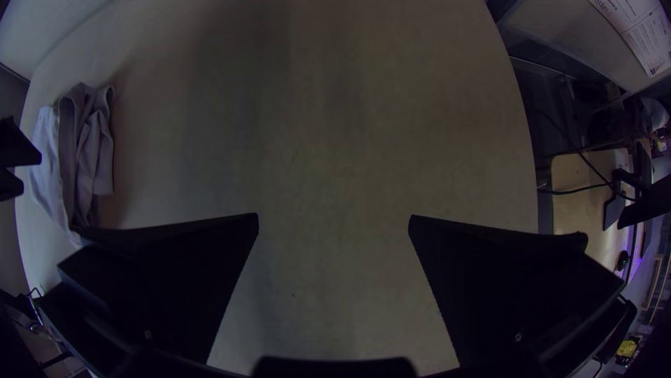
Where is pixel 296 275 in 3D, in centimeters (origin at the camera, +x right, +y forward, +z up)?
(-3.3, 19.3, -10.2)

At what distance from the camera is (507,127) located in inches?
8.82

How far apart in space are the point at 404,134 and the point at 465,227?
0.154 metres

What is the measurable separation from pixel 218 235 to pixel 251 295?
157 mm

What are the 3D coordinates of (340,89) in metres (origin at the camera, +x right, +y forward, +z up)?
(0.005, 0.220, 0.066)

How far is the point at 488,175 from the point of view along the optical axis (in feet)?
0.703

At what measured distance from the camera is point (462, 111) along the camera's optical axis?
22.3 cm

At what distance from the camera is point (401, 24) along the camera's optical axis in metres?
0.237

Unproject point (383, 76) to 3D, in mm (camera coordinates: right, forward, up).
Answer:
(48, 224, 82)

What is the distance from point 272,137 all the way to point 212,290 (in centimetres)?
16.0

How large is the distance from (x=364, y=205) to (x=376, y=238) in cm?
3.1

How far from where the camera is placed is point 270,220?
0.654 ft

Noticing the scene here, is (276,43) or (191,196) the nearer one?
(191,196)

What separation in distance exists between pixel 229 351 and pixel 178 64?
0.322 meters

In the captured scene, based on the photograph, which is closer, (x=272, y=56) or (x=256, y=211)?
(x=256, y=211)

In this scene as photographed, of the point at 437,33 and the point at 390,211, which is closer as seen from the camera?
the point at 390,211

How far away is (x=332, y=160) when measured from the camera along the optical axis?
210mm

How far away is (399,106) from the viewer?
220mm

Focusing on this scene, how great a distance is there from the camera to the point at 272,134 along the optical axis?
0.211 m

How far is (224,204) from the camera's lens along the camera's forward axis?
0.199m

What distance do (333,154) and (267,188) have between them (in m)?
0.066
